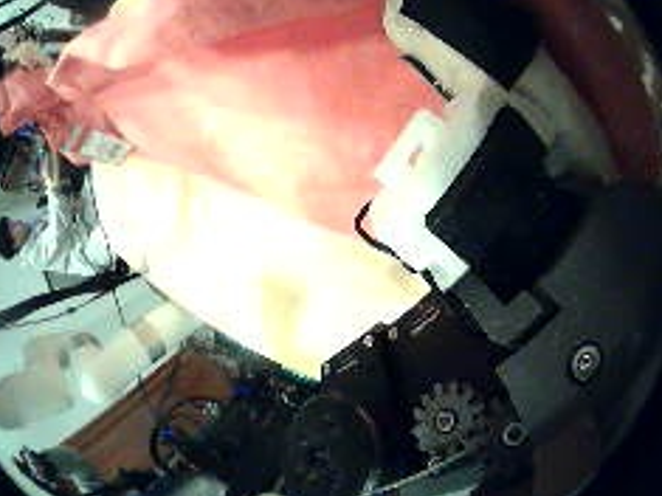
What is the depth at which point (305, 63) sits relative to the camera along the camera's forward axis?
141 millimetres

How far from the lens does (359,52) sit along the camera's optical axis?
0.424ft

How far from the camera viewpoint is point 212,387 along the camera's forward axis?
129.4 centimetres

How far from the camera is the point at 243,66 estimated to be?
0.147 metres

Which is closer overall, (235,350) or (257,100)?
(257,100)

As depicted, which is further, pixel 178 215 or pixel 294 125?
pixel 178 215

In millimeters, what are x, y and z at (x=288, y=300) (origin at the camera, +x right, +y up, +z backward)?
(-54, -70, -276)

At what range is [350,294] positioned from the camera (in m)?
0.244

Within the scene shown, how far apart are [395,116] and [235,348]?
55.1cm

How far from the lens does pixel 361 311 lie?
24.9 centimetres

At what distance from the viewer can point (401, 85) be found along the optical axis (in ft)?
0.451

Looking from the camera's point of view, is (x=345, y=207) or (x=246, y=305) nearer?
(x=345, y=207)

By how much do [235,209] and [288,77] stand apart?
0.166 metres

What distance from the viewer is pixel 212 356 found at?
0.518 metres

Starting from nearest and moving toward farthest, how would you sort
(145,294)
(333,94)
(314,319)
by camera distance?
(333,94) → (314,319) → (145,294)

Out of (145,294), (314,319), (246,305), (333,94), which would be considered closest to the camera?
(333,94)

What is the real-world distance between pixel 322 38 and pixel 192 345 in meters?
0.705

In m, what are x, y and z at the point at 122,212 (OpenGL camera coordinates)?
(-0.491, 0.065, -0.352)

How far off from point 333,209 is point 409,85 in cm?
13.0

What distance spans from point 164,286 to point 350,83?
507 millimetres

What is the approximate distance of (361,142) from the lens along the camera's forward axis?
0.552 feet

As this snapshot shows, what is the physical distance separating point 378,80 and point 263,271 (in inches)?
9.80

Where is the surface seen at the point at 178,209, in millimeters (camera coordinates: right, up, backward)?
(-238, 54, -279)
